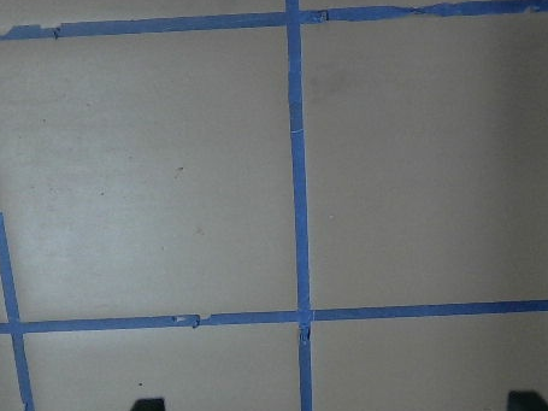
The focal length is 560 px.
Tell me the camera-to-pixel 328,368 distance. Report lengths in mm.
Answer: Maybe 483 mm.
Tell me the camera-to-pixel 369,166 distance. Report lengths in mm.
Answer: Maybe 444 mm.
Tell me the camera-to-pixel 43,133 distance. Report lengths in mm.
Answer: Maybe 447 mm.
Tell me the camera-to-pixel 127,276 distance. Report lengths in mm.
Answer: Maybe 471 mm.
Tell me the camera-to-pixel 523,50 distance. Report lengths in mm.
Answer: Maybe 420 mm.
